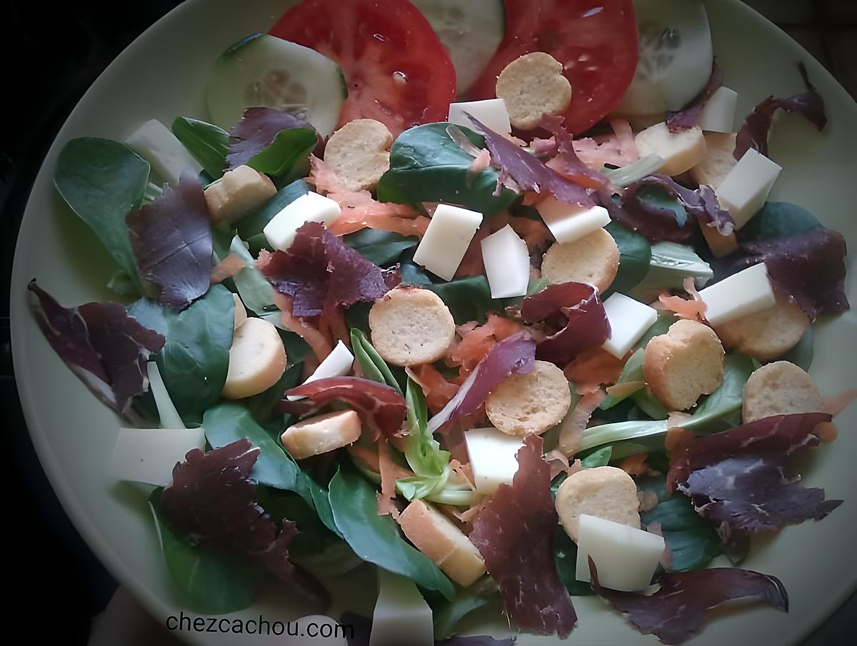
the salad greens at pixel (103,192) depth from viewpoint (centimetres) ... 31.9
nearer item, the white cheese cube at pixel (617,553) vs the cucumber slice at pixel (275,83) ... white cheese cube
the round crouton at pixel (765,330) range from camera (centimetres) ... 32.9
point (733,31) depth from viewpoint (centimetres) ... 35.7
